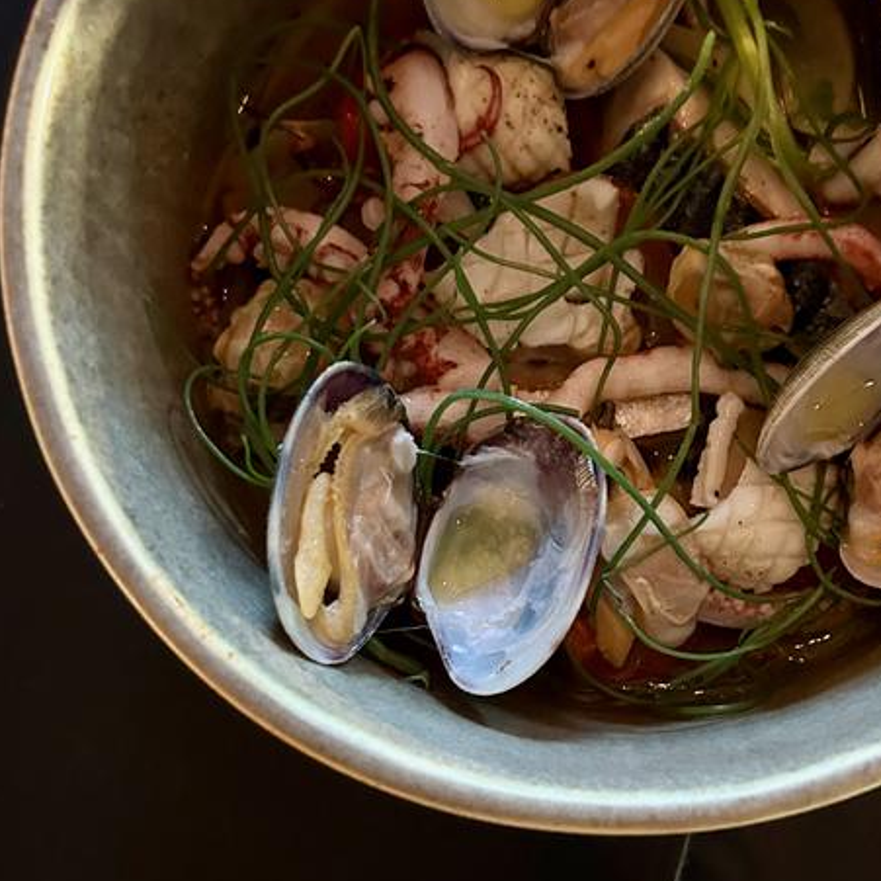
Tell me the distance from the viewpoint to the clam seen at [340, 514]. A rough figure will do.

0.28 m.

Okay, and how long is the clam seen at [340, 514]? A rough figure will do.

0.04 m.

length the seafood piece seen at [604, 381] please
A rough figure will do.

0.05 m.

